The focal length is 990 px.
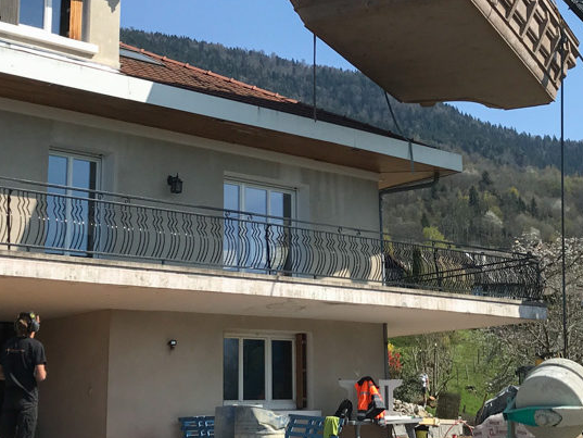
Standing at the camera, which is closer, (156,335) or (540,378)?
(540,378)

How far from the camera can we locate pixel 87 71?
14.8 meters

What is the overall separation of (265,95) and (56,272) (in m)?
7.72

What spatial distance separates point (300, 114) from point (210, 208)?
2.79 metres

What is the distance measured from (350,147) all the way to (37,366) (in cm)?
872

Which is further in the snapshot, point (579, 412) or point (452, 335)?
point (452, 335)

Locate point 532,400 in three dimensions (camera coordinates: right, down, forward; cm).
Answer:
(272, 205, 1113)

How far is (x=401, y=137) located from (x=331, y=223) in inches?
86.1

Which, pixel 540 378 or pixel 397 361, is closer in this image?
pixel 540 378

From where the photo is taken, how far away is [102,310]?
16558 mm

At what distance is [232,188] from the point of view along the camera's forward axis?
18.3 meters

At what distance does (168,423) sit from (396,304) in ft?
14.3

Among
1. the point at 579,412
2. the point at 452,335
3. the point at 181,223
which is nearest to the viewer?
the point at 579,412

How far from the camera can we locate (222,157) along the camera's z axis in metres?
17.9

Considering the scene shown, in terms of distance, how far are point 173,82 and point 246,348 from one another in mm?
5208

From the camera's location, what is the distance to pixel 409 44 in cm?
1459

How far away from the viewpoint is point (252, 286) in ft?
51.0

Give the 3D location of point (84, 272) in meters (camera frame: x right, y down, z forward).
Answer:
(-2.81, 0.71, 13.81)

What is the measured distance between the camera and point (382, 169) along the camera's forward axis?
798 inches

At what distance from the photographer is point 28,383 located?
1082 cm

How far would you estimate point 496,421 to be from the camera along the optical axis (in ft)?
52.0

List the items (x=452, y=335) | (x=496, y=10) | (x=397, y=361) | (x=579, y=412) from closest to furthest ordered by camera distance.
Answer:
(x=579, y=412)
(x=496, y=10)
(x=397, y=361)
(x=452, y=335)

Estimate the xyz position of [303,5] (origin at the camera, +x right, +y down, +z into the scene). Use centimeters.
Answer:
(17, -300, 1382)
